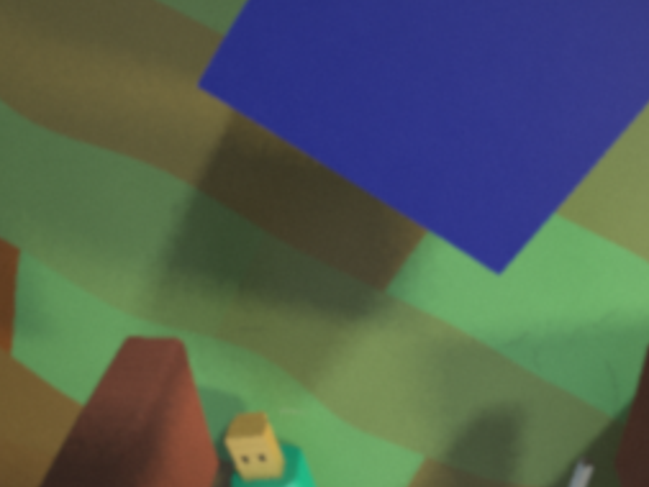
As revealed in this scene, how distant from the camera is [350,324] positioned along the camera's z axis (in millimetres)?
108

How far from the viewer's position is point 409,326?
10.7cm

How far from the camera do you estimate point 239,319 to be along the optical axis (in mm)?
110

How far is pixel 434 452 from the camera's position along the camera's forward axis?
12.1 cm

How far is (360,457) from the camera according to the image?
12.3 centimetres

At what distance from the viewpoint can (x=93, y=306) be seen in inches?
4.41

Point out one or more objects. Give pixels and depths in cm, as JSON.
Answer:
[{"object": "block", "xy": [501, 14], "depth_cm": 4.9}]

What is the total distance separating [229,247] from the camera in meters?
0.104
